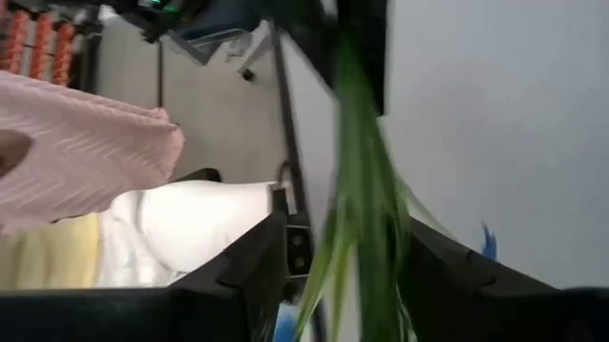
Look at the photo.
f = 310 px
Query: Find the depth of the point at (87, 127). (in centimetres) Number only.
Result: 160.0
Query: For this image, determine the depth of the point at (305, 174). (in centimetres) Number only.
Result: 30.0
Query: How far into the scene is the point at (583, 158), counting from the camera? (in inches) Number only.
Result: 7.4
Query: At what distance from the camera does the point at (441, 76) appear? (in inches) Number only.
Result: 9.7
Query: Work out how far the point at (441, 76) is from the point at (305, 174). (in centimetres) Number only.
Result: 14.5
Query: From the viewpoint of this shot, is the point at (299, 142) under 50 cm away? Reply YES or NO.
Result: YES
